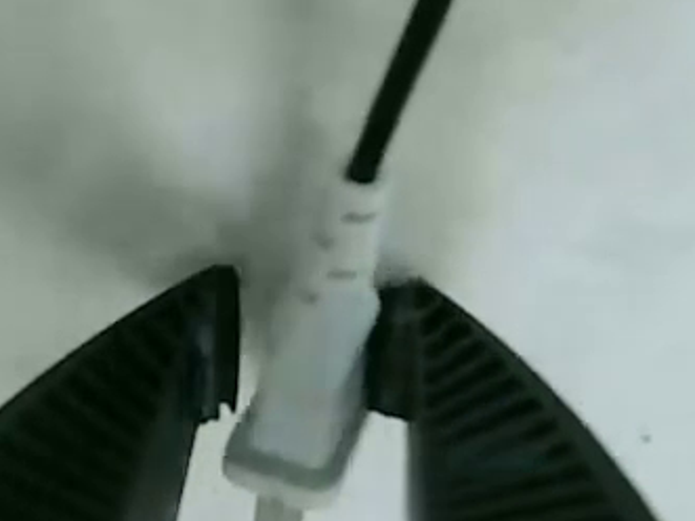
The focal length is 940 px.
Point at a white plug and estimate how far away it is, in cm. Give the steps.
Location: (290, 448)
Edge pixels: (269, 348), (363, 380)
Span in the image = sqrt((363 - 269)^2 + (380 - 348)^2) = 99 px
True span: about 1.3 cm
Distance from the camera = focal length * true span / span in the image = 940 * 1.3 / 99 = 12.3 cm
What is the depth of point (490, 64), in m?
0.111
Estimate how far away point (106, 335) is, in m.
0.111
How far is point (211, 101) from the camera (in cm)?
11.6
